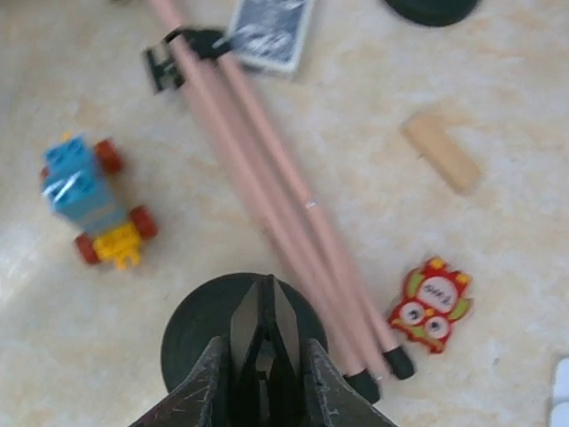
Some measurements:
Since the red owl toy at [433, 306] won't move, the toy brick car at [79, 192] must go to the right in the image to meet it.
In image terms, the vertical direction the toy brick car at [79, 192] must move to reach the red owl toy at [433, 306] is down.
